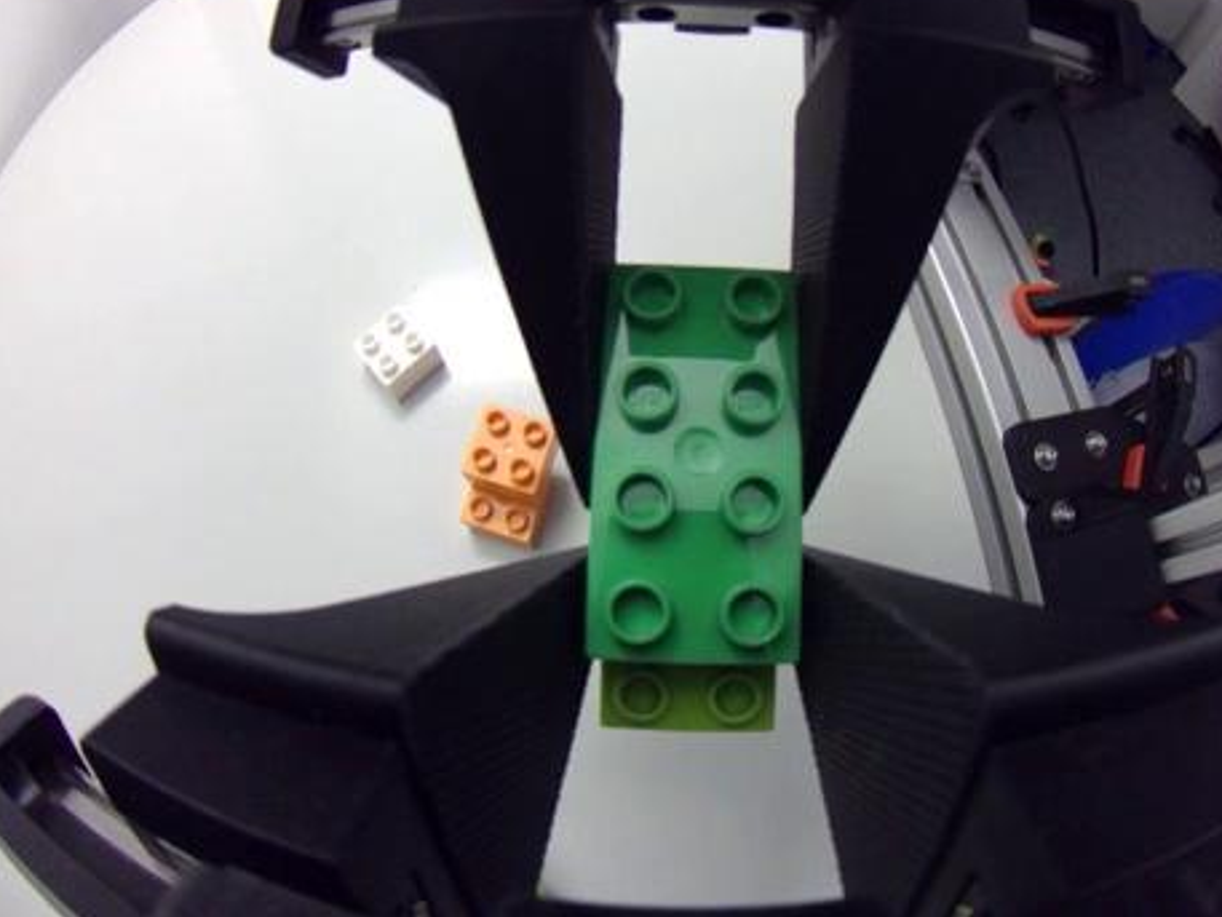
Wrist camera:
Q: Is the small white brick seen at (399, 356) closer to the left or right edge of the photo?
A: left
Q: Would an on-camera flash light the green brick seen at (696, 458) more strongly than the orange brick seen at (512, 450)?
A: yes
Q: If the arm must approach the orange brick seen at (512, 450) from the side without crossing over the green brick seen at (696, 458) in the image, should it come from the left or right?
A: left
Q: From the camera's view, to catch the green brick seen at (696, 458) before it topples sideways into the orange brick seen at (512, 450), put the support on its left or right side?
A: left
